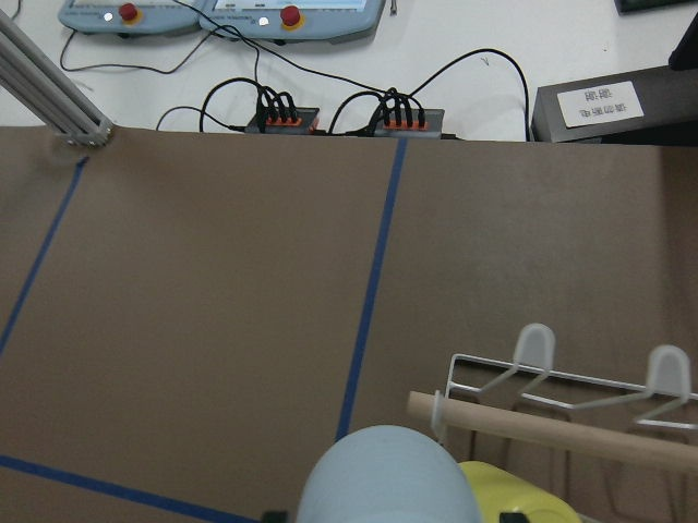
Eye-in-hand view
farther from camera: point <660, 268> or point <284, 85>?
a. point <660, 268>
b. point <284, 85>
Answer: b.
the depth at point <514, 421>?
a. 494 mm
b. 258 mm
Answer: b.
Can you tell me which is farther away, point <1, 338> or point <593, 425>?
a. point <593, 425>
b. point <1, 338>
Answer: b.
How long would a straight line from point <514, 421> to point <352, 319> be?
a. 111 mm
b. 238 mm
Answer: b.
the depth at point <663, 245>?
a. 448 mm
b. 872 mm
c. 1698 mm
d. 3304 mm
Answer: a.
